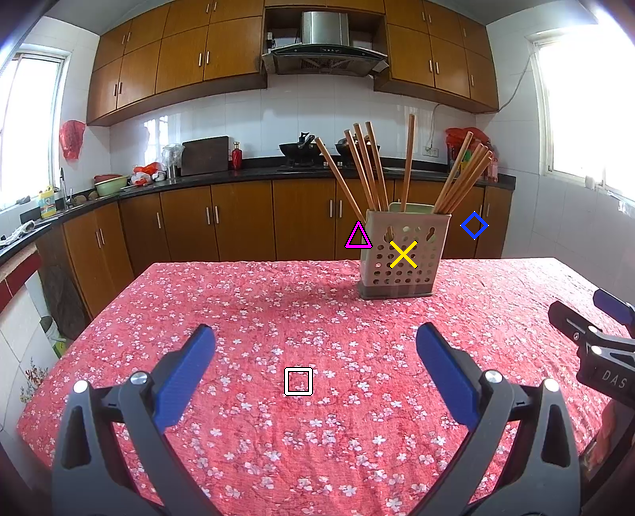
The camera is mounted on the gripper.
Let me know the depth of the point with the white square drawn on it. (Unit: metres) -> 0.23
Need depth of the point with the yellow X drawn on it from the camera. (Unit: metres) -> 0.35
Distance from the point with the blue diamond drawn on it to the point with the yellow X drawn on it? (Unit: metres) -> 1.66
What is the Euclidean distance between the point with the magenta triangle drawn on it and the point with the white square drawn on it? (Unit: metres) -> 1.37
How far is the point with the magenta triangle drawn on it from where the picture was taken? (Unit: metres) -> 1.54
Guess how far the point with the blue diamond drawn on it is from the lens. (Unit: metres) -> 1.59
